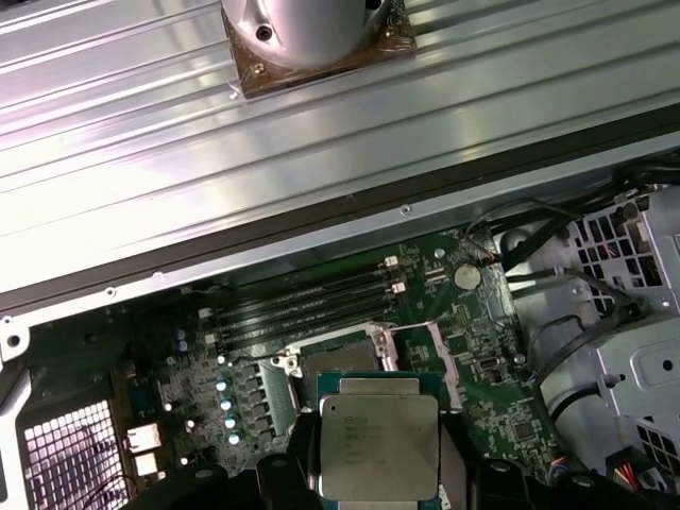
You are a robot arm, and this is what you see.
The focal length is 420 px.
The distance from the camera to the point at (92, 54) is 38.9 cm.
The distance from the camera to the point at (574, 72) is 35.7 cm.
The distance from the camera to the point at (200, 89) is 38.1 cm.
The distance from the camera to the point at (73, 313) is 19.1 cm.
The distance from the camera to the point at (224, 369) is 33.2 cm.
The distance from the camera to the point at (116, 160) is 37.7 cm.
